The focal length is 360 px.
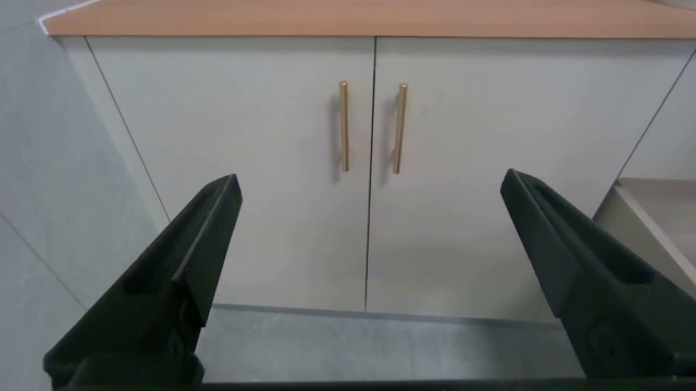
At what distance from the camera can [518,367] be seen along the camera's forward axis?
0.862m

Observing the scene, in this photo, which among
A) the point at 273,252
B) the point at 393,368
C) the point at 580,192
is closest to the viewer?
the point at 580,192

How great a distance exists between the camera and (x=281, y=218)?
0.679 m

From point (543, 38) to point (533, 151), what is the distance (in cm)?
17.1

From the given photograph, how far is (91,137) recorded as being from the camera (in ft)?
1.802

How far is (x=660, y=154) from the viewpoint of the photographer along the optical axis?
53.2 cm

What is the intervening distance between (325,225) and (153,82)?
0.373 meters

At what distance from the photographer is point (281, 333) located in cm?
95.1

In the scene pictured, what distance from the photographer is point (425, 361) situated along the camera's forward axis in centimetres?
88.2

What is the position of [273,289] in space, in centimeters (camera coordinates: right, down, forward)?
(-17.1, 20.3, 83.4)

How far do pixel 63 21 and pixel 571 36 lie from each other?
0.663 meters

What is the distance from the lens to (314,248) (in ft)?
2.386

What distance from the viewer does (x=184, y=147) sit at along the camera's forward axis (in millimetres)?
585

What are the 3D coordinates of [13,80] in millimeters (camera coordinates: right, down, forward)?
(-416, -156, 429)

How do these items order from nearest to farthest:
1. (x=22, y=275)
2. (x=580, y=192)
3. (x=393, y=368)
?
(x=22, y=275)
(x=580, y=192)
(x=393, y=368)

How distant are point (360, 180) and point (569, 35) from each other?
35.3 centimetres

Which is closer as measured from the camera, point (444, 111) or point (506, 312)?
point (444, 111)

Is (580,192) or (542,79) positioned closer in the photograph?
(542,79)

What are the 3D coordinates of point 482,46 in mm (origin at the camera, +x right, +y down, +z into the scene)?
(176, -203, 443)

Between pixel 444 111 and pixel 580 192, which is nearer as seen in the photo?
pixel 444 111

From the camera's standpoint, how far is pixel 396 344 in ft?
3.010

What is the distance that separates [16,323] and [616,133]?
873mm

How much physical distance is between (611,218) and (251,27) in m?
0.635
